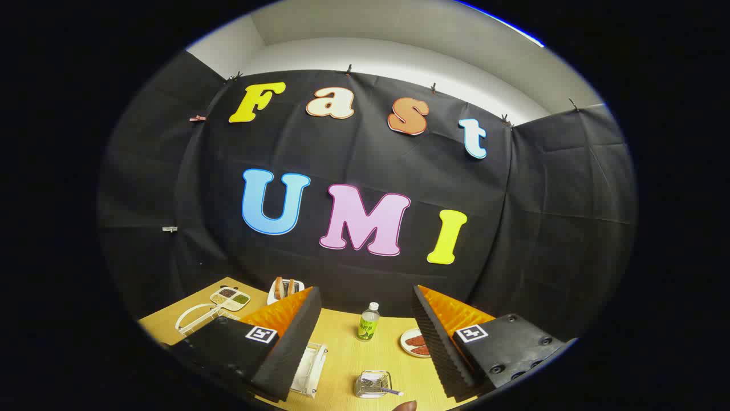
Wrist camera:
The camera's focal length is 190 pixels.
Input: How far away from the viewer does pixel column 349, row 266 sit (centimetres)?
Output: 78.6
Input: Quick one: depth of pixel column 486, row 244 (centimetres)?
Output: 87.9
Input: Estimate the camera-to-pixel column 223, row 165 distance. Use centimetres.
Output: 68.9
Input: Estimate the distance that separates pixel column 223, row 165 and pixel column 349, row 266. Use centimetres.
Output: 84.4
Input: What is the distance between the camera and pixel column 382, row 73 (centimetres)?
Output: 79.1
